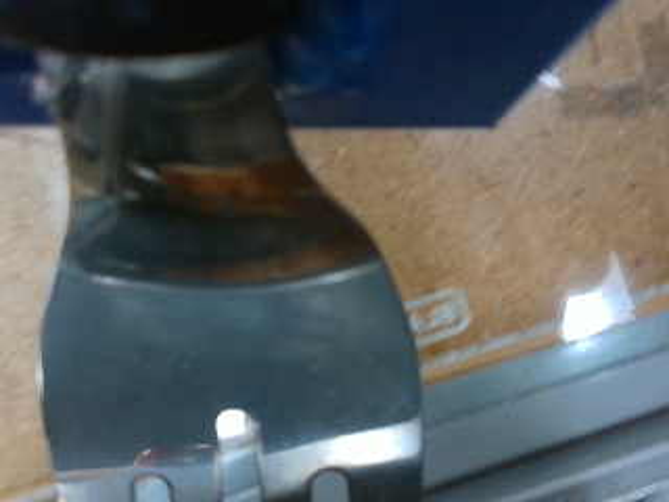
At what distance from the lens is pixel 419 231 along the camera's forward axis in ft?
0.76

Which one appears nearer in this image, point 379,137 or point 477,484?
point 477,484

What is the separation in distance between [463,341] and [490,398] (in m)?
0.07

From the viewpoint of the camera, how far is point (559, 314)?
23.9 cm

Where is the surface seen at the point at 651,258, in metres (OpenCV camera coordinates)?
(0.114, 0.004, 0.239)

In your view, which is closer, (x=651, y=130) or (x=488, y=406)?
(x=488, y=406)

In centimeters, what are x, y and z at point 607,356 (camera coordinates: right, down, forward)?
(7.0, 2.9, 17.0)

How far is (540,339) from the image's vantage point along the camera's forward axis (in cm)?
17.2

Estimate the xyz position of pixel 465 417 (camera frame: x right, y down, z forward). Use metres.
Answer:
(0.032, 0.044, 0.168)

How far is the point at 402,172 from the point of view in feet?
0.75

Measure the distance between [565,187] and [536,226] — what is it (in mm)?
18

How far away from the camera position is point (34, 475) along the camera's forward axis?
0.23 m

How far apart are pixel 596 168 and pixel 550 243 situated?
0.03 metres

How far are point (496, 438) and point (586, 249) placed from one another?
3.90 inches

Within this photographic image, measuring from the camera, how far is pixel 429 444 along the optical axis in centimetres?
16.7

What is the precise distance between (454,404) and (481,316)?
72 millimetres

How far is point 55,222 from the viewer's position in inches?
8.70

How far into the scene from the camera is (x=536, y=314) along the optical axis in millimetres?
238

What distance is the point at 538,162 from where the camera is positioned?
23.2 centimetres
